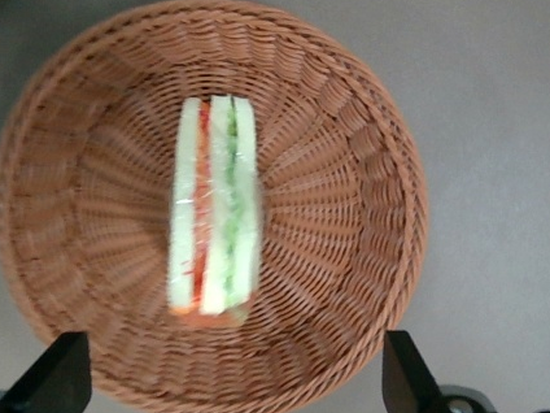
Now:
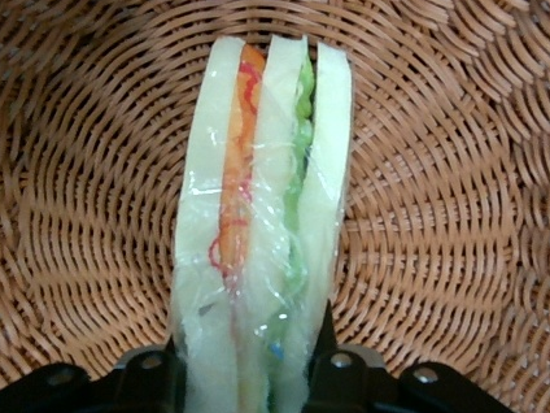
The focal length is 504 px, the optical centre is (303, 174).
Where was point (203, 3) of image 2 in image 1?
[170, 82]
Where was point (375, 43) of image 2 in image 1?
[265, 93]
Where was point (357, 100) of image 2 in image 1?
[260, 124]
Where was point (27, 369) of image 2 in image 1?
[91, 298]
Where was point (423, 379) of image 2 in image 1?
on the gripper
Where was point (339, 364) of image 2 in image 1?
on the gripper
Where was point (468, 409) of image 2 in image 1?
on the gripper
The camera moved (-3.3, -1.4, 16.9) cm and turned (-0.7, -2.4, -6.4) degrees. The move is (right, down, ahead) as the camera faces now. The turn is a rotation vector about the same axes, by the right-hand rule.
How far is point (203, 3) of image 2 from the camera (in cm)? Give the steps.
In image 1: (170, 82)
Lens distortion: small
With the camera's turn undone = (170, 82) rotated by (0.7, 2.4, 6.4) degrees = (203, 64)
Disparity in y = 64 − 3 = 61 px
Pixels from centre = 64 − 174 = -110 px
Depth = (focal length × move down − pixels from centre × move ahead) ÷ disparity = (504 × (-1.4) − (-110) × 16.9) ÷ 61 = (-705.6 − (-1859)) ÷ 61 = 1153.4 ÷ 61 = 18.9 cm
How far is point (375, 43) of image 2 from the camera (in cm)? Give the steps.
In image 1: (265, 93)
Lens distortion: small
With the camera's turn undone = (265, 93) rotated by (0.7, 2.4, 6.4) degrees = (296, 84)
Disparity in x = 296 − 375 = -79 px
Pixels from centre = 296 − 303 = -7 px
Depth = (focal length × move right − pixels from centre × move ahead) ÷ disparity = (504 × (-3.3) − (-7) × 16.9) ÷ (-79) = (-1663.2 − (-118.3)) ÷ (-79) = -1544.9 ÷ (-79) = 19.6 cm
